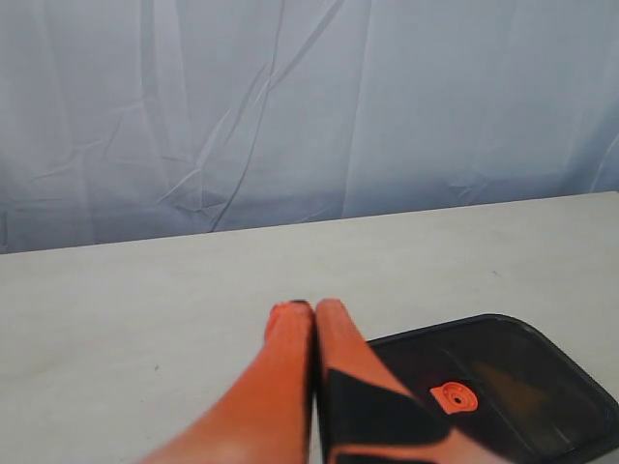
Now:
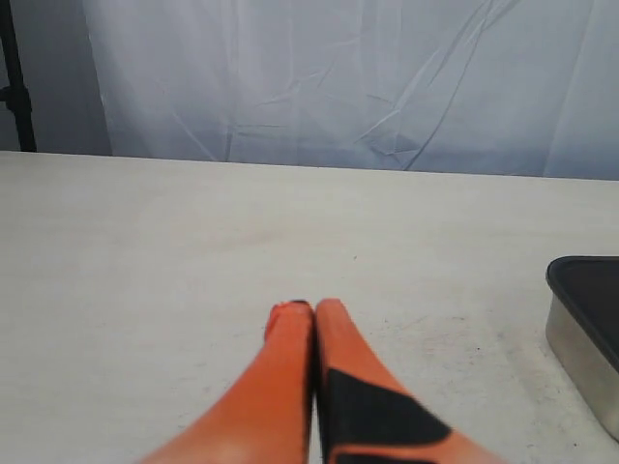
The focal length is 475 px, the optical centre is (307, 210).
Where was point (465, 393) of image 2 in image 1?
out of view
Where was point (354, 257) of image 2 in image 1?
[154, 369]
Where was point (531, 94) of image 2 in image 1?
[322, 142]
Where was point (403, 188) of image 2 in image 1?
[210, 256]
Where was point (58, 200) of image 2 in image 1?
out of view
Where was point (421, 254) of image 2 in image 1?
[226, 346]
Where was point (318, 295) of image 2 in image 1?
[111, 436]
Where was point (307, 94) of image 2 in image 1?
[92, 162]
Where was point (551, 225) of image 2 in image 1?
[347, 278]
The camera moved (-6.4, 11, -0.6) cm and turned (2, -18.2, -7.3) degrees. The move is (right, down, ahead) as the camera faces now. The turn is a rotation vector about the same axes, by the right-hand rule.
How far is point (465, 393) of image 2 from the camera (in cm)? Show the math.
Same point in image 1: out of view, so can't triangulate
Depth by eye ≈ 34.7 cm
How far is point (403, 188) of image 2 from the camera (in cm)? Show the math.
Same point in image 1: (210, 256)
Lens distortion: small
Corrected for the turn = (210, 256) rotated by (-2, 18.2, 7.3) degrees = (356, 269)
Disparity in y = 269 − 188 = 81 px
Pixels from centre = 269 − 210 = 59 px
Depth = (focal length × move down − pixels from centre × move ahead) / disparity = (475 × 11 − 59 × (-0.6)) / 81 = (5225 − (-35.4)) / 81 = 5260.4 / 81 = 64.9 cm
